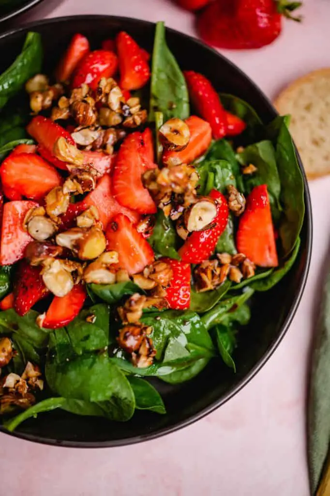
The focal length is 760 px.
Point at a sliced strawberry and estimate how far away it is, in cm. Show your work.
Location: (257, 230)
Opposite edges: (255, 186), (260, 266)
Size in the image = √((260 - 255)² + (266 - 186)²) = 80 px
True size ≈ 3.8 cm
Depth = focal length × true size / size in the image = 760 × 3.8 / 80 = 36.1 cm
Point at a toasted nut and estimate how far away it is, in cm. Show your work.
Location: (83, 241)
Opposite edges: (56, 238), (106, 245)
Size in the image = √((106 - 56)² + (245 - 238)²) = 50 px
True size ≈ 2.2 cm
Depth = focal length × true size / size in the image = 760 × 2.2 / 50 = 33.4 cm
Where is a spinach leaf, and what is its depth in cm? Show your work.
Location: (288, 184)
Opposite edges: (281, 117), (292, 249)
Size in the image = √((292 - 281)² + (249 - 117)²) = 132 px
True size ≈ 6.3 cm
Depth = focal length × true size / size in the image = 760 × 6.3 / 132 = 36.3 cm
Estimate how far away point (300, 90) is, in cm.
40.6
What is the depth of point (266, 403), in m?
0.398
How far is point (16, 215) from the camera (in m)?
0.343
